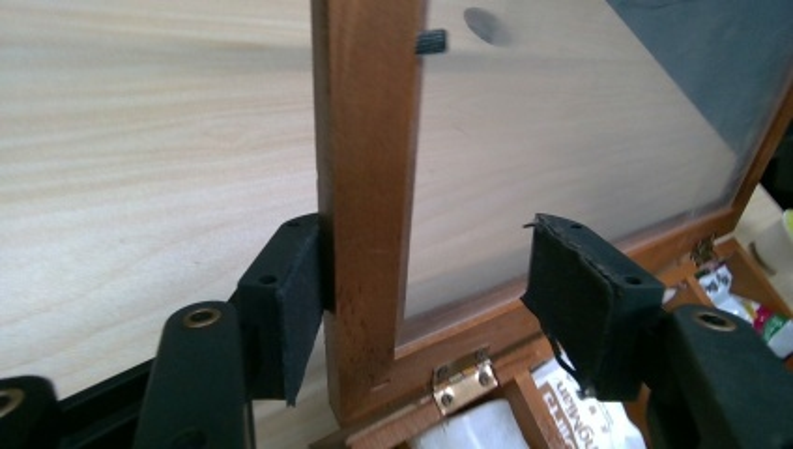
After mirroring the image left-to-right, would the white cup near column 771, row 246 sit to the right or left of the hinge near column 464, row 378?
Left.
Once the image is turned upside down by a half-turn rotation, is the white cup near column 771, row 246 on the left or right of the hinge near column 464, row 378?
Left.
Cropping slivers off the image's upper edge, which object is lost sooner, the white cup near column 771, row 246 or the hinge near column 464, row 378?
The white cup.
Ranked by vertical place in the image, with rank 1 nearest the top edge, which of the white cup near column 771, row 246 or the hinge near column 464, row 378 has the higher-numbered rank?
The hinge.
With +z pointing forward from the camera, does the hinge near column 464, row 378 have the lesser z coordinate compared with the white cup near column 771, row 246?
Yes.
